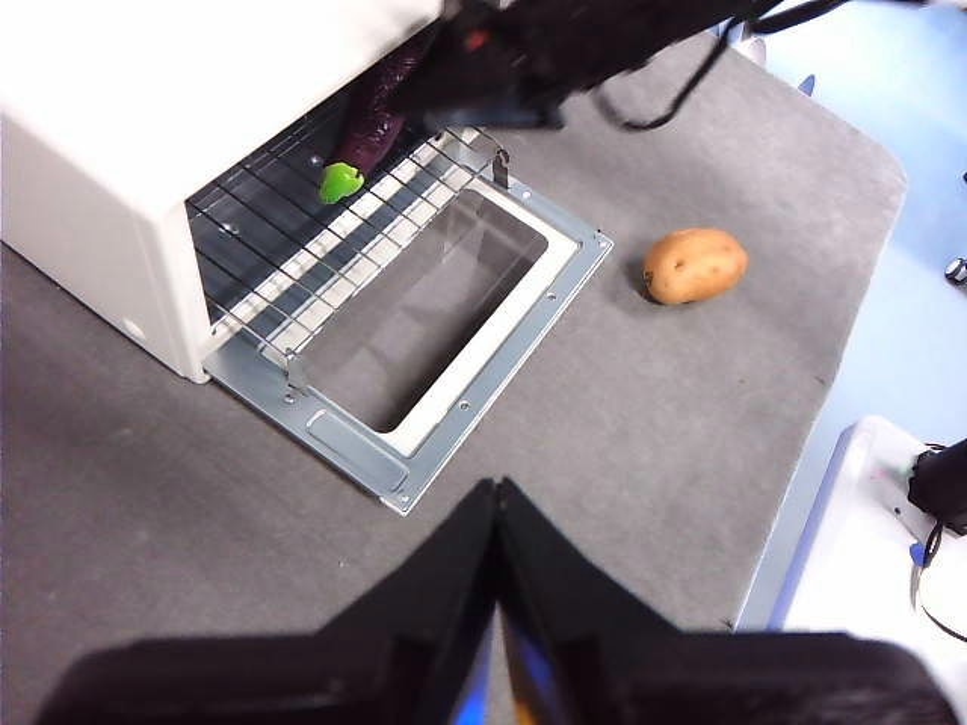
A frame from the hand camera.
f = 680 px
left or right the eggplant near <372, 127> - left
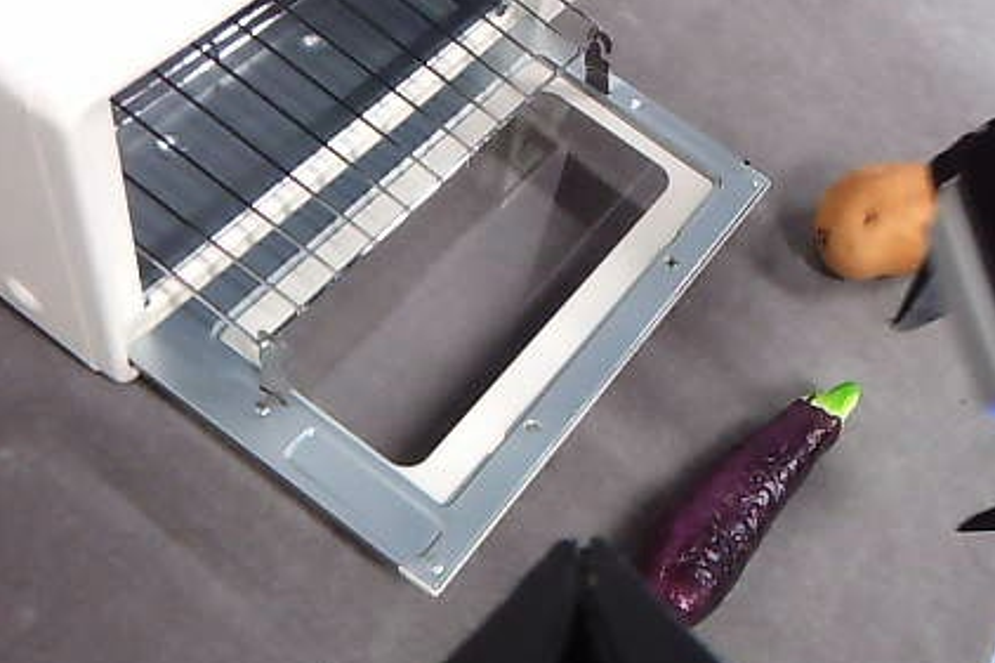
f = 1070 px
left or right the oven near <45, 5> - left
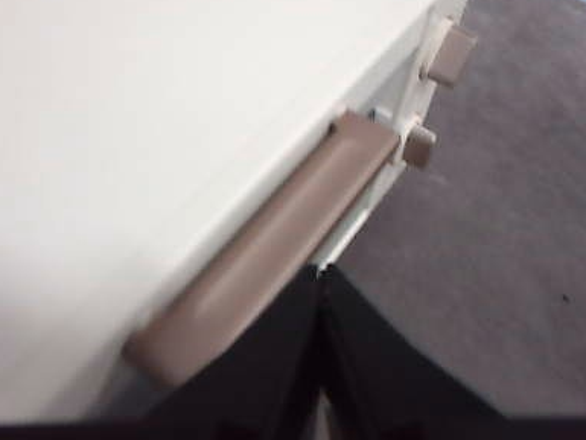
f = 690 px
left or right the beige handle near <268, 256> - left
